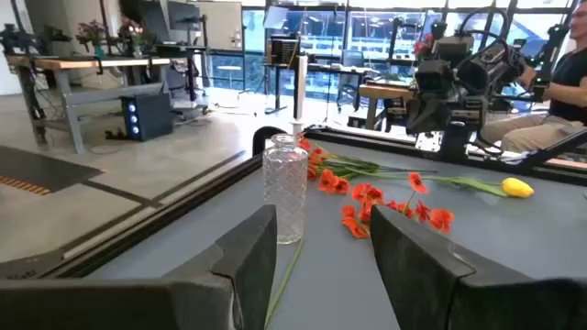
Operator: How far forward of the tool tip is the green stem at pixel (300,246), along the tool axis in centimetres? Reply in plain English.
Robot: Projected onto the approach axis, the distance from the fingertips to the green stem at pixel (300,246) comes to 23 centimeters.
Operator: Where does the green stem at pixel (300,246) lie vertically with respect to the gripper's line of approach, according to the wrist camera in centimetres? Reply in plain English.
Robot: In the eye-in-hand camera, the up/down gap between the gripper's aim and the green stem at pixel (300,246) is 17 centimeters down.
